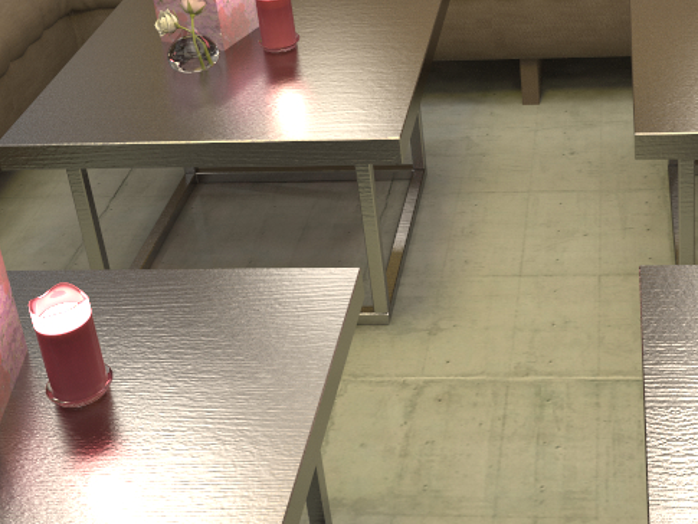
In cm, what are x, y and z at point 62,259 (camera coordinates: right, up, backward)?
(-55, 1, -258)

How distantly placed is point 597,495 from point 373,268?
0.56 metres

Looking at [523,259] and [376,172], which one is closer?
[523,259]

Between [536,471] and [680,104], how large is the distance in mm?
600

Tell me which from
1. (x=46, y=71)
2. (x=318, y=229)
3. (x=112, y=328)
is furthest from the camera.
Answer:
(x=46, y=71)

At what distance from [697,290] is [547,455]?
49cm

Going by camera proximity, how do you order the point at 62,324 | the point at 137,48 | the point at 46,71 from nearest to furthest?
1. the point at 62,324
2. the point at 137,48
3. the point at 46,71

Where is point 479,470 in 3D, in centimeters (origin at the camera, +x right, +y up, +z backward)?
(20, -31, -195)

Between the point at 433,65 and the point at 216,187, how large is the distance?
0.69 m

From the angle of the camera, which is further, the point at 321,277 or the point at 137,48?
the point at 137,48

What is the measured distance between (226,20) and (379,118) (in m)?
0.44

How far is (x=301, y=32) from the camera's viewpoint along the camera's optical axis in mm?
2354

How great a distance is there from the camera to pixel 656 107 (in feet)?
6.40

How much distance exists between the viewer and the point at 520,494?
1.90 metres

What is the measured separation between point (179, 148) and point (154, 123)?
89 millimetres

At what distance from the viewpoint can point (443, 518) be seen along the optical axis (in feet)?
6.17

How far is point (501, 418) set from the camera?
2.03 metres

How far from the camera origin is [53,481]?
1435mm

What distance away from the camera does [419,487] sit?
6.36 ft

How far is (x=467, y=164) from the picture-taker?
106 inches

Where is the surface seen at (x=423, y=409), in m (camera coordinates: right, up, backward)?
(0.12, -0.23, -2.08)

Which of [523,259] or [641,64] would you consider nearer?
[641,64]

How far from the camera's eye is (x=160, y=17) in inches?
86.9
